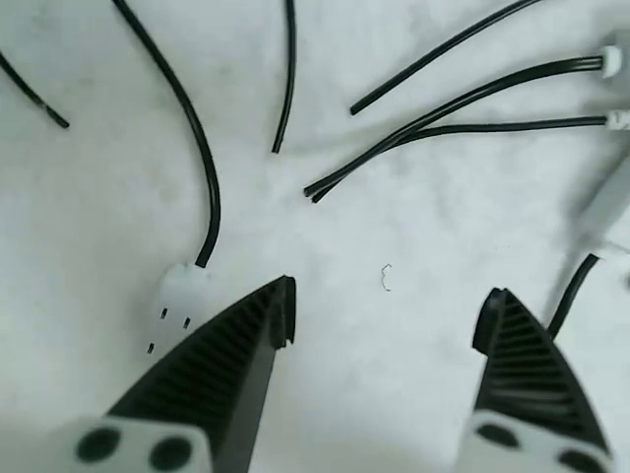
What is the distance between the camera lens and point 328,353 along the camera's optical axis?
24.6cm

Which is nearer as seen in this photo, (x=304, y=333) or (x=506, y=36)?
(x=506, y=36)

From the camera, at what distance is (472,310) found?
22.7 centimetres

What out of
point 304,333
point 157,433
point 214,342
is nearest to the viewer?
point 157,433

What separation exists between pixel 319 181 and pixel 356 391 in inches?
4.88

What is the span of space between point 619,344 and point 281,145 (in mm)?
195

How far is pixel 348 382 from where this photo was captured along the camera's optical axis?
0.251m

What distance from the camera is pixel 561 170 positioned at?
0.198m

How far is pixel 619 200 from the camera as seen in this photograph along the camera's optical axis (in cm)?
18.2

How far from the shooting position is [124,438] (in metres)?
0.073

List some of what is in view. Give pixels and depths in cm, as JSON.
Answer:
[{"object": "outlet socket", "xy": [180, 297], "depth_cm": 23.1}]

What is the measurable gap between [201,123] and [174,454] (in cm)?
16.4

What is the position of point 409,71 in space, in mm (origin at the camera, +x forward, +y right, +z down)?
(188, 42, -67)

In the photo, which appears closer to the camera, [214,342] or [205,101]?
[214,342]

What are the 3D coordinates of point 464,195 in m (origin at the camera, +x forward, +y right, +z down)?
(0.207, 0.071, -0.016)

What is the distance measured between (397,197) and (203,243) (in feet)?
0.331

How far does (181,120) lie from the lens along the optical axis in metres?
0.209

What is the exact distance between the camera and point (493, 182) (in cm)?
20.3
